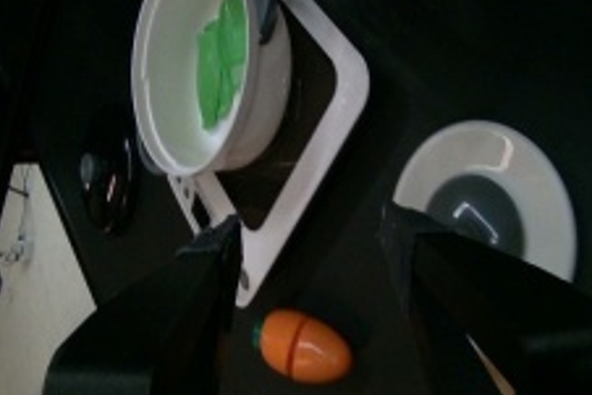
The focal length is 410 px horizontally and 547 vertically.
Which side border of the image, right or left, has less space between it and the white dish at <488, 200>?
[A] right
[B] left
Answer: [A] right
A hand reaching in from which edge of the photo is more likely to knock the white dish at <488, 200>, left or right?
[A] left
[B] right
Answer: [B] right
To centre the pot at <174, 77> by extending the frame, which side should I extend, left or right?
[A] left
[B] right
Answer: [A] left
